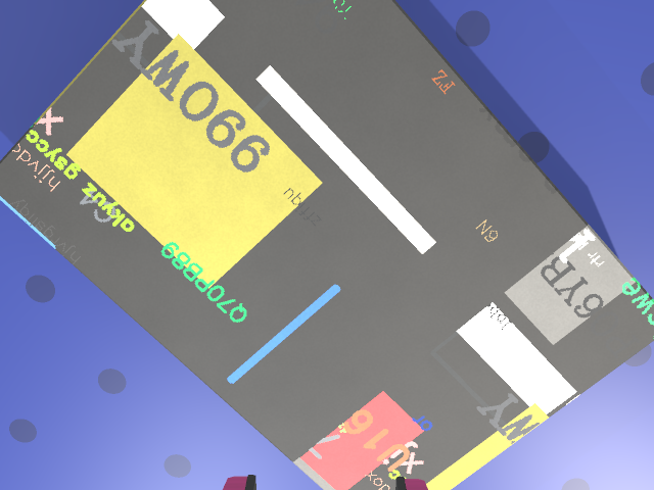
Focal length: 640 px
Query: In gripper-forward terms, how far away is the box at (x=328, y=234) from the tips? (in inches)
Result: 4.7 inches
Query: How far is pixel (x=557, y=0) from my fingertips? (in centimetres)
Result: 18.8 centimetres
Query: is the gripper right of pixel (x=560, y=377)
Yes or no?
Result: no
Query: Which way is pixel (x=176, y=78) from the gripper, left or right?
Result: left
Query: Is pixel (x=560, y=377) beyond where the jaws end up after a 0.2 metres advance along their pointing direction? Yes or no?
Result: no
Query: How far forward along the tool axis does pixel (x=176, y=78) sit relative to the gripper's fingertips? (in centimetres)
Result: 11.9 centimetres
